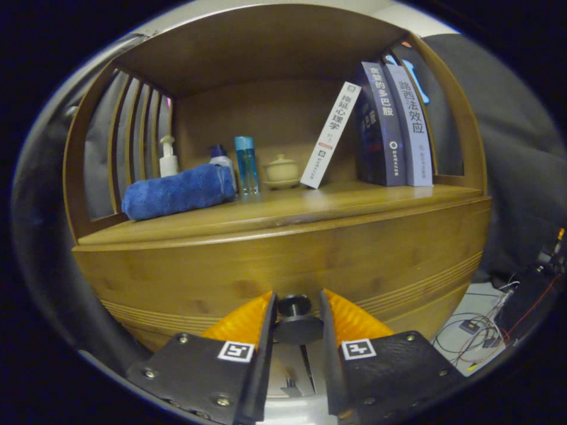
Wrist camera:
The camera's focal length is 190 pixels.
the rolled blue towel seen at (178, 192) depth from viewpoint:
24 cm.
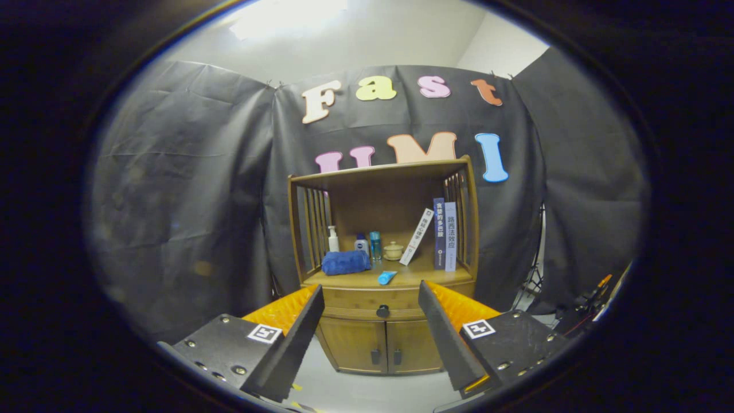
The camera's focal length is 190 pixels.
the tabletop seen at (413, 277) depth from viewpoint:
55 cm.
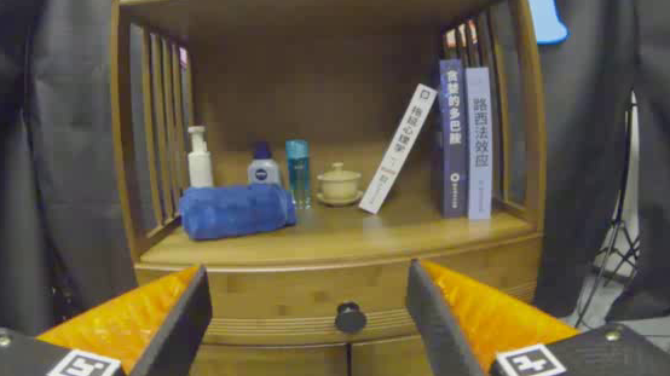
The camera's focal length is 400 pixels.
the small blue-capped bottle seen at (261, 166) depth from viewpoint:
75 cm.
